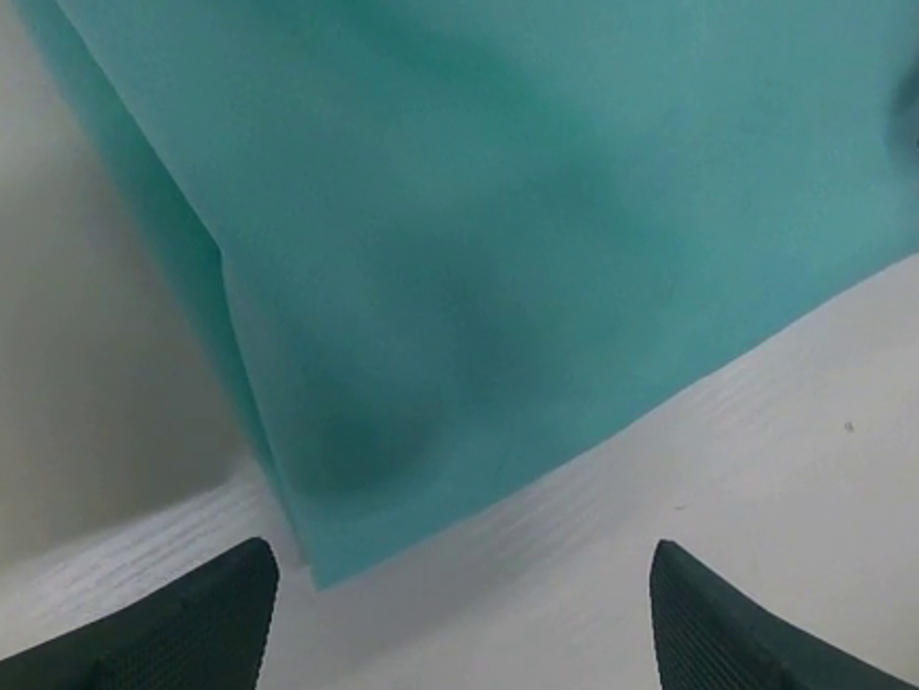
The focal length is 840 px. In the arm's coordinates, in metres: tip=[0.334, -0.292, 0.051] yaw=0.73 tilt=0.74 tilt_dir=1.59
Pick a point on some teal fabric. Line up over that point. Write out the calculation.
Teal fabric: at (470, 196)
Spot straight below the gripper: (387, 496)
Gap right in the image ~ 0.019 m
Gap up in the image ~ 0.059 m
Image right, in the arm's axes = (cos(yaw), sin(yaw)) = (cos(0.73), sin(0.73)) = (0.745, 0.667)
Image up, in the arm's axes = (-sin(yaw), cos(yaw)) = (-0.667, 0.745)
Move = gap right * image right + gap up * image up = 0.019 * (0.745, 0.667) + 0.059 * (-0.667, 0.745) = (-0.025, 0.057) m
Target = tip + move = (0.334, -0.292) + (-0.025, 0.057) = (0.309, -0.235) m
Length of the move = sqrt((-0.025)**2 + 0.057**2) = 0.062 m
Lined up to begin with (within 0.02 m)? 0.062 >= 0.02, so no
